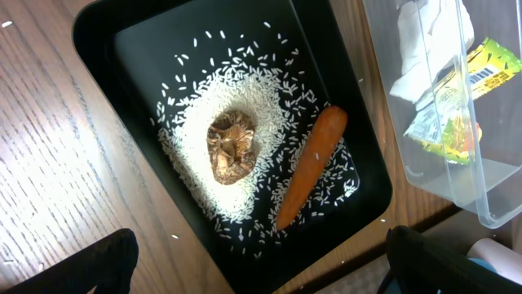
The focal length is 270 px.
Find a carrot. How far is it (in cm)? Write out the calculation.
Location: (310, 167)
Opposite edges: (278, 229), (339, 108)
Size in the image = √((339 − 278)² + (229 − 108)²) = 136 px
Physical size ≈ 13.5 cm
Distance from the camera = focal length × physical size / size in the image = 270 × 13.5 / 136 = 26.8 cm
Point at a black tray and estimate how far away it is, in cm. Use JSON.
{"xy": [107, 16], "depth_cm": 18.3}
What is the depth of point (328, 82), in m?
0.265
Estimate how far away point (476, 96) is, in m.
0.295
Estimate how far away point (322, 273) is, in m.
0.315
